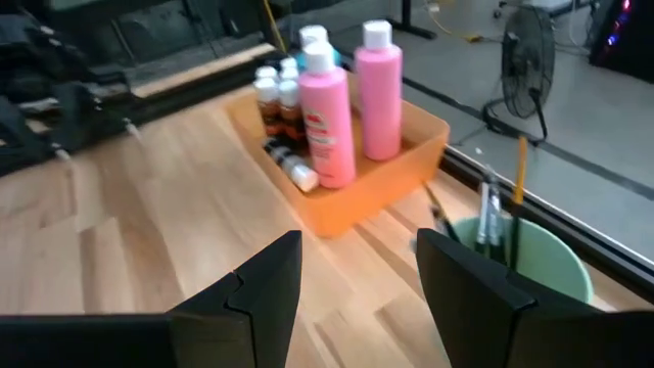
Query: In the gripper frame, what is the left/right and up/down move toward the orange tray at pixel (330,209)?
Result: 0.6 inches left; 3.1 inches down
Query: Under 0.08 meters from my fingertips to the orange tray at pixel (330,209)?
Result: no
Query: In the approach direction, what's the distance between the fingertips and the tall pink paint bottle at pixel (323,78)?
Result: 9.3 inches
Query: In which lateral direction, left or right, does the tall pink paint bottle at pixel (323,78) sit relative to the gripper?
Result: left
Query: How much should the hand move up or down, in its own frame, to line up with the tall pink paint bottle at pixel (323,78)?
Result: 1.5 inches up
